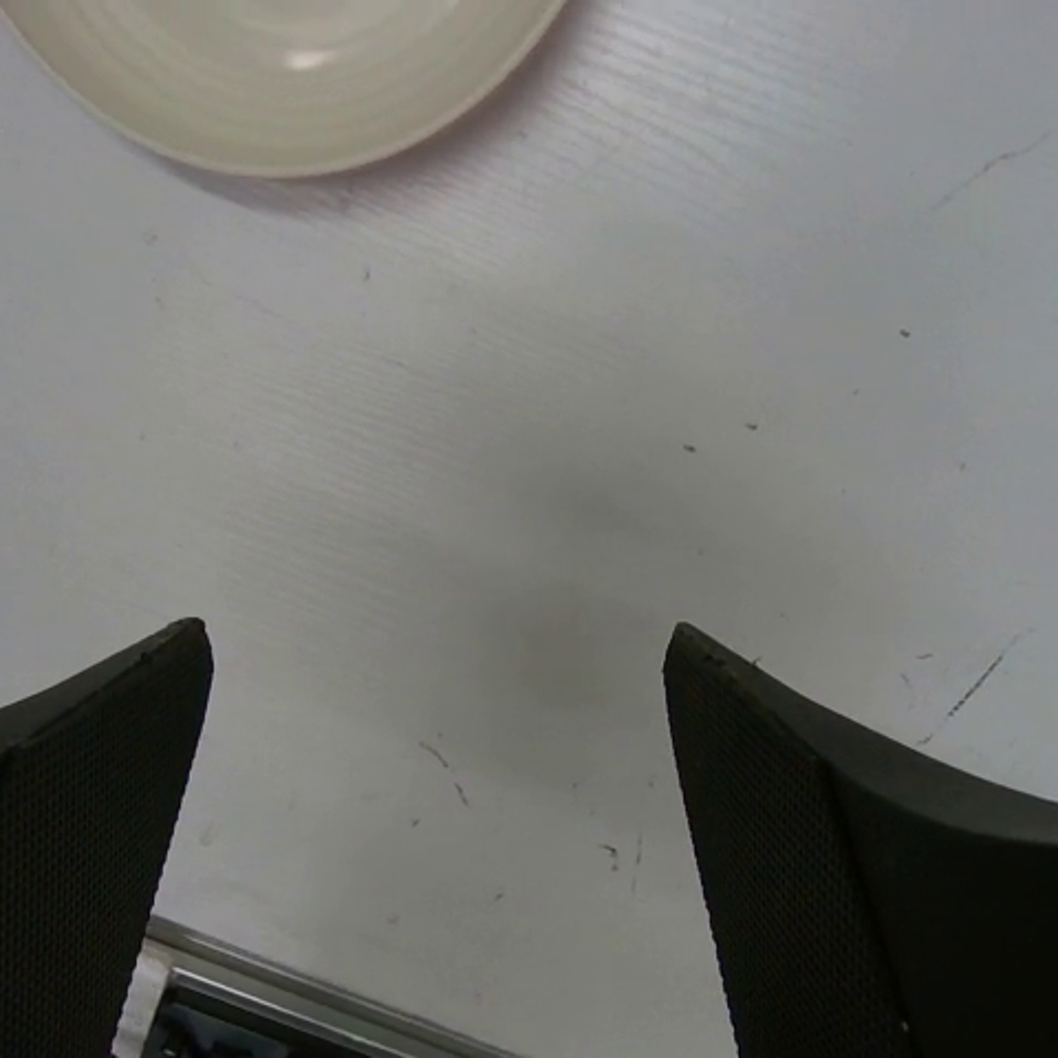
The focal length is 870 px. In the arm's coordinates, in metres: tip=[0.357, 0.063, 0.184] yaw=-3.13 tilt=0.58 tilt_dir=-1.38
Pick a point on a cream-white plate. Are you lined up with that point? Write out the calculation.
Cream-white plate: pixel (234, 87)
Where the gripper would land: (511, 440)
Offset right in the picture ≈ -0.091 m
Offset up in the picture ≈ 0.115 m
Picture right, in the arm's axes = (cos(yaw), sin(yaw)) = (cos(-3.13), sin(-3.13)) = (-1.000, -0.012)
Picture up, in the arm's axes = (-sin(yaw), cos(yaw)) = (0.012, -1.000)
Move = offset right · picture right + offset up · picture up = -0.091 · (-1.000, -0.012) + 0.115 · (0.012, -1.000) = (0.092, -0.114) m
New position = tip + move = (0.357, 0.063) + (0.092, -0.114) = (0.449, -0.051) m
Length of the move = √(0.092² + (-0.114)²) = 0.146 m
Lined up (within 0.02 m)? 0.146 ≥ 0.02, so no
